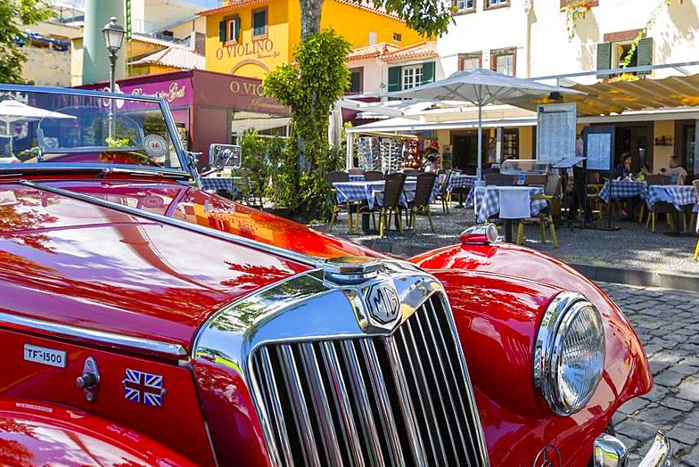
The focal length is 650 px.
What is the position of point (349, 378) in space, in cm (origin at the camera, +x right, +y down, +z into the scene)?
(0, 29, 132)

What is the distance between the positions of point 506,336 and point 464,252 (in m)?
0.68

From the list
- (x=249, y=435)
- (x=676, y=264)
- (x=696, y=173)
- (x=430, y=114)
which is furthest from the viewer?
(x=430, y=114)

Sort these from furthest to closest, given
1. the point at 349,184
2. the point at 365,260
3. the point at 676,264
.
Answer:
1. the point at 349,184
2. the point at 676,264
3. the point at 365,260

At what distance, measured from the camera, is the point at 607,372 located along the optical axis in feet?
6.89

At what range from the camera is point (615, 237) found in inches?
410

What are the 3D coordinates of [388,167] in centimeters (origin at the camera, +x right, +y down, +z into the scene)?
(150, -257, 2511)

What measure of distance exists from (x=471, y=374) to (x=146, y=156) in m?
2.03

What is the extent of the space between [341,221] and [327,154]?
1684 mm

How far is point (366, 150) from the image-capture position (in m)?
26.9

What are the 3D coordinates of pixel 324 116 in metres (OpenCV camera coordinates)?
(-0.43, -2.08, 11.56)

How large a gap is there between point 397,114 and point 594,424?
17013 millimetres

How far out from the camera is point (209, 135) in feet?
78.1

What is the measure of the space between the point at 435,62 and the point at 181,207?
23.4 m

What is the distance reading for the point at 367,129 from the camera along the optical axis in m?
21.0

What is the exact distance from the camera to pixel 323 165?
11.6 m

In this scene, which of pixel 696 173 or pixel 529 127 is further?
pixel 529 127

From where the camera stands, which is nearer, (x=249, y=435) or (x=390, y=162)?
(x=249, y=435)

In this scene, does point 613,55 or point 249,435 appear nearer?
point 249,435

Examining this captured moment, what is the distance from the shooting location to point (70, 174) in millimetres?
2798

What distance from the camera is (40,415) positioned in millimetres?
1284

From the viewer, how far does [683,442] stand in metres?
3.09

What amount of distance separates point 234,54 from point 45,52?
8780mm
